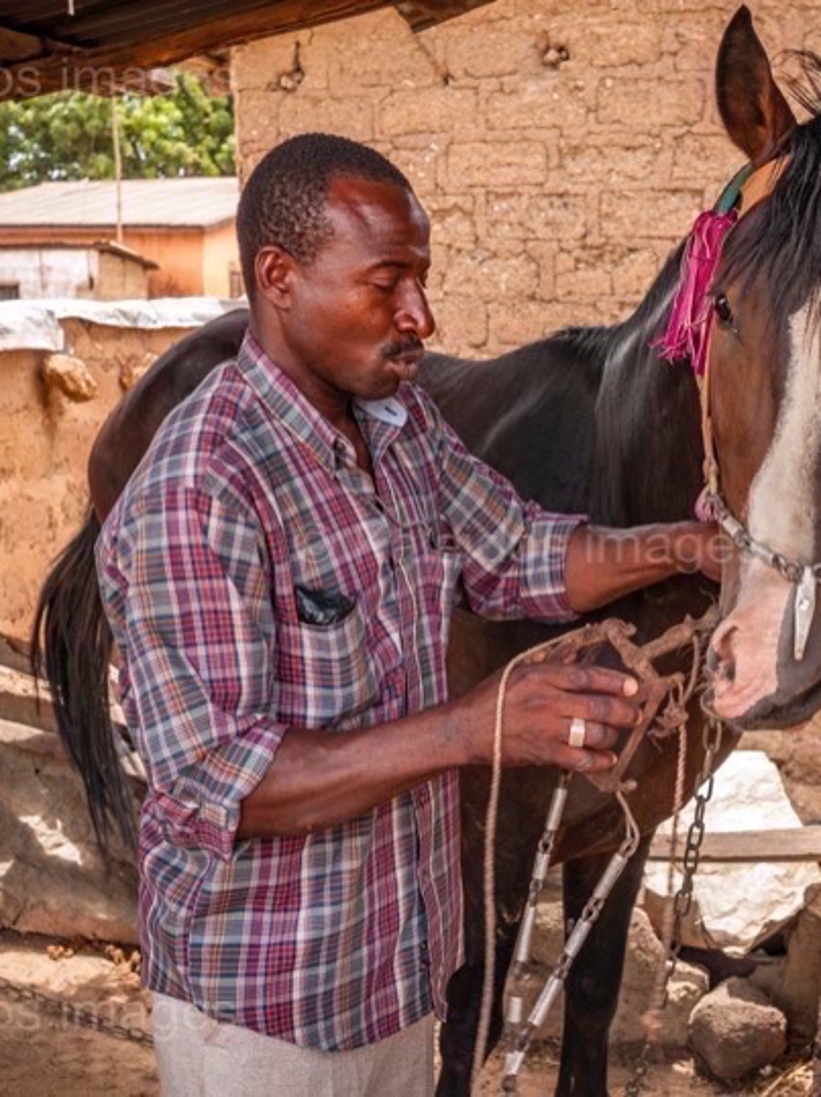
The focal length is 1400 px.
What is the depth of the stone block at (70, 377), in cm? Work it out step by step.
Opposite edges: (43, 359), (96, 396)
Real span ≈ 32.8 cm
Span in pixels = √((96 − 43)² + (396 − 359)²) = 65 px
Depth = focal length × real span / span in pixels = 1400 × 32.8 / 65 = 706.5 cm
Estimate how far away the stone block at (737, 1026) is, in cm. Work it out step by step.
Opposite edges: (737, 978), (737, 1085)
Real span ≈ 31.6 cm
Span in pixels = 1085 − 978 = 107 px
Depth = focal length × real span / span in pixels = 1400 × 31.6 / 107 = 413.5 cm
